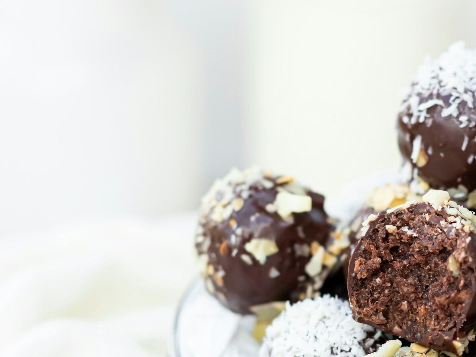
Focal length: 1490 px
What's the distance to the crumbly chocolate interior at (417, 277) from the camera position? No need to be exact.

Approximately 0.32 meters.

